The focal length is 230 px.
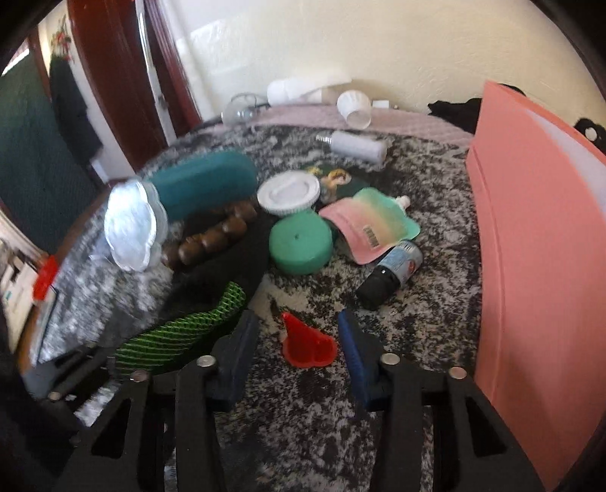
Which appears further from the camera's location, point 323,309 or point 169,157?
point 169,157

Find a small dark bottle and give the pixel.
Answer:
[390,274]

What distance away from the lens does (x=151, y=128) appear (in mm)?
1106

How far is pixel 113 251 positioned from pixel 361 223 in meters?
0.267

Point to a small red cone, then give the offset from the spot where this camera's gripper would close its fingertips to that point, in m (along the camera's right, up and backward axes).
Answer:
(309, 343), offset (0.006, -0.014, -0.003)

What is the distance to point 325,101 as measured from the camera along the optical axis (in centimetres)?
43.3

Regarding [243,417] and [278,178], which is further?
[278,178]

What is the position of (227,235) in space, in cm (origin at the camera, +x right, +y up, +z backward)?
(-5.4, 1.7, -17.5)

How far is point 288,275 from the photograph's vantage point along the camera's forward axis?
189 mm

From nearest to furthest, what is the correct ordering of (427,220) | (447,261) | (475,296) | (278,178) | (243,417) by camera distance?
(243,417)
(475,296)
(447,261)
(427,220)
(278,178)

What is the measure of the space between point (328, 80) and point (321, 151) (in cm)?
26.8

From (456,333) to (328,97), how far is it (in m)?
0.506

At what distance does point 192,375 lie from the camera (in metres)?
0.065

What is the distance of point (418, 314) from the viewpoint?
149 millimetres

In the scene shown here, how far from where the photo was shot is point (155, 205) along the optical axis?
19.2cm

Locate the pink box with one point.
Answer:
(538, 227)

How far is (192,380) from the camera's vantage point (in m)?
0.063

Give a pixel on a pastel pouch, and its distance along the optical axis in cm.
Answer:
(373, 223), 19.0 cm

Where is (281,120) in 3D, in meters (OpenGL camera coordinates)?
(-0.032, 0.267, -0.399)

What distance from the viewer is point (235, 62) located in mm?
491

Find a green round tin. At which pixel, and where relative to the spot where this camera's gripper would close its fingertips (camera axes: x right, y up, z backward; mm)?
[301,242], offset (2, 48, -57)

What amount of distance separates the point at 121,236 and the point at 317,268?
0.209 m
